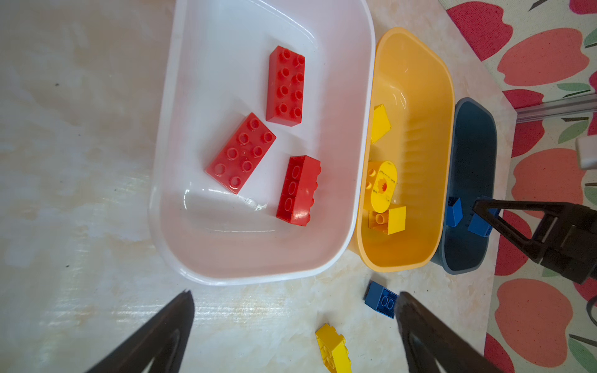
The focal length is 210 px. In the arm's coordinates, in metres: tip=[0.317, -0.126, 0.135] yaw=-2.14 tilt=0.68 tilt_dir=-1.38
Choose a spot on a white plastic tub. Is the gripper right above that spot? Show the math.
White plastic tub: at (220, 236)
Where the gripper would land: (229, 239)
Gap right in the image ≈ -0.006 m
Gap up in the image ≈ 0.002 m
Image right, in the arm's axes = (cos(yaw), sin(yaw)) = (cos(-2.14), sin(-2.14)) = (-0.539, -0.842)
Image up, in the arm's axes = (-sin(yaw), cos(yaw)) = (0.842, -0.539)
Move = gap right × image right + gap up × image up = -0.006 × (-0.539, -0.842) + 0.002 × (0.842, -0.539) = (0.005, 0.004) m
Goal = tip + move = (0.317, -0.126) + (0.005, 0.004) = (0.322, -0.122) m
Distance to move = √(0.005² + 0.004²) = 0.006 m
Lined up (within 0.02 m)? 0.006 < 0.02, so yes
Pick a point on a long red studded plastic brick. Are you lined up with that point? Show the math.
Long red studded plastic brick: at (303, 170)
Where the gripper would land: (229, 239)
Gap right in the image ≈ 0.066 m
Gap up in the image ≈ 0.060 m
Image right, in the arm's axes = (cos(yaw), sin(yaw)) = (cos(-2.14), sin(-2.14)) = (-0.539, -0.842)
Image up, in the arm's axes = (-sin(yaw), cos(yaw)) = (0.842, -0.539)
Move = gap right × image right + gap up × image up = 0.066 × (-0.539, -0.842) + 0.060 × (0.842, -0.539) = (0.015, -0.088) m
Goal = tip + move = (0.317, -0.126) + (0.015, -0.088) = (0.332, -0.214) m
Distance to move = √(0.015² + (-0.088)²) = 0.089 m
Lined up (within 0.02 m)? 0.089 ≥ 0.02, so no
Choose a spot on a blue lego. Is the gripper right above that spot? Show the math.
Blue lego: at (380, 298)
Where the gripper would land: (229, 239)
Gap right in the image ≈ 0.201 m
Gap up in the image ≈ -0.104 m
Image right, in the arm's axes = (cos(yaw), sin(yaw)) = (cos(-2.14), sin(-2.14)) = (-0.539, -0.842)
Image up, in the arm's axes = (-sin(yaw), cos(yaw)) = (0.842, -0.539)
Move = gap right × image right + gap up × image up = 0.201 × (-0.539, -0.842) + (-0.104) × (0.842, -0.539) = (-0.196, -0.113) m
Goal = tip + move = (0.317, -0.126) + (-0.196, -0.113) = (0.121, -0.239) m
Distance to move = √((-0.196)² + (-0.113)²) = 0.226 m
Lined up (within 0.02 m)? 0.226 ≥ 0.02, so no
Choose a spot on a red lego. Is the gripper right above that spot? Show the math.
Red lego: at (231, 168)
Where the gripper would land: (229, 239)
Gap right in the image ≈ -0.001 m
Gap up in the image ≈ 0.060 m
Image right, in the arm's axes = (cos(yaw), sin(yaw)) = (cos(-2.14), sin(-2.14)) = (-0.539, -0.842)
Image up, in the arm's axes = (-sin(yaw), cos(yaw)) = (0.842, -0.539)
Move = gap right × image right + gap up × image up = -0.001 × (-0.539, -0.842) + 0.060 × (0.842, -0.539) = (0.051, -0.031) m
Goal = tip + move = (0.317, -0.126) + (0.051, -0.031) = (0.368, -0.157) m
Distance to move = √(0.051² + (-0.031)²) = 0.060 m
Lined up (within 0.02 m)? 0.060 ≥ 0.02, so no
